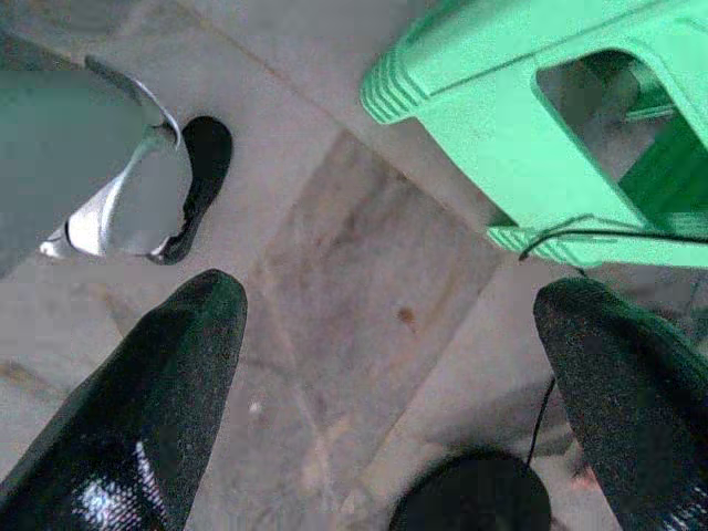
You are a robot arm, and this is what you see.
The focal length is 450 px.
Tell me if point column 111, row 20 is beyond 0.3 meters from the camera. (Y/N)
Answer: Y
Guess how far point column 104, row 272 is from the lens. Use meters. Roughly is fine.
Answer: 0.56
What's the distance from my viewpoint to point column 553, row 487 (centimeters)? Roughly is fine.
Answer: 77
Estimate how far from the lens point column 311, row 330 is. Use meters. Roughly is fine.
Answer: 0.63
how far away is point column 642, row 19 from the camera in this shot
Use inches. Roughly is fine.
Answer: 8
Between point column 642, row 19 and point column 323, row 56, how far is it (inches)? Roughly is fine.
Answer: 17
